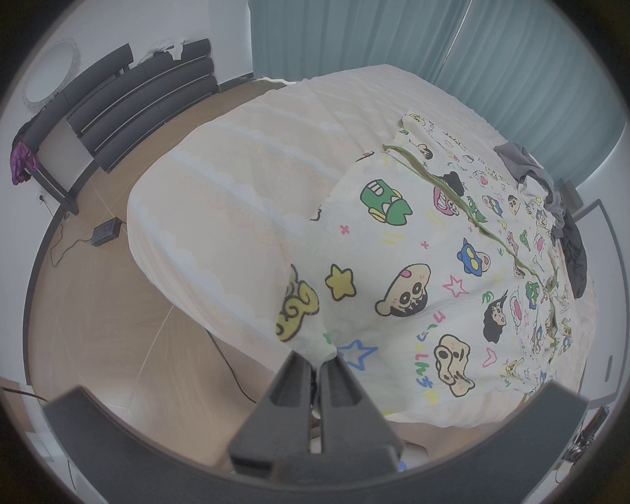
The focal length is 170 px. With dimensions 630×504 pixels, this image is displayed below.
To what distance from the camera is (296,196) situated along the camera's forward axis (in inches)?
5.78

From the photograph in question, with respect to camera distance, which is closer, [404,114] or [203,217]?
[203,217]

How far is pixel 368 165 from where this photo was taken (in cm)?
16.1

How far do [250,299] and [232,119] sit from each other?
0.835ft

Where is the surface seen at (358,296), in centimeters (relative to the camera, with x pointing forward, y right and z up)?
(10.7, 2.9, -2.9)

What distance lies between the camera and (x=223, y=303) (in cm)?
11.5

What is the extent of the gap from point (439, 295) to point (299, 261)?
0.110m

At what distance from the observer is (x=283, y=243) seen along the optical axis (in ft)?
0.422

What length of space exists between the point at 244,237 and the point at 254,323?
0.064 m

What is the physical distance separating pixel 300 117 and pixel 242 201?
0.558ft

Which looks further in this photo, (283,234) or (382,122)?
(382,122)

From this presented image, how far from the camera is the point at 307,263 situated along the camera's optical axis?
0.365ft

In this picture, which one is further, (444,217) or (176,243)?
(444,217)

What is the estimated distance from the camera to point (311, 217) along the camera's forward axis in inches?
5.49

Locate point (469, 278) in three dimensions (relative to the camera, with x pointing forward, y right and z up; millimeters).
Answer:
(119, 140, -24)

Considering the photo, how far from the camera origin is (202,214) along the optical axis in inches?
5.11

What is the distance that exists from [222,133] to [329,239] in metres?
0.205

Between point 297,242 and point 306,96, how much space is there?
301 millimetres

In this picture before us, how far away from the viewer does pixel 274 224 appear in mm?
134

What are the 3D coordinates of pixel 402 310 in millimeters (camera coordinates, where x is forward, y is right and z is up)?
(107, 62, -41)

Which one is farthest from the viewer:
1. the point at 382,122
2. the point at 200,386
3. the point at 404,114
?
the point at 200,386

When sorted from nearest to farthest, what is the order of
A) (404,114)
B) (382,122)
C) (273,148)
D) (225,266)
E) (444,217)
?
(225,266) < (444,217) < (273,148) < (382,122) < (404,114)

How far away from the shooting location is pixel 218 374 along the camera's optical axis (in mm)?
417
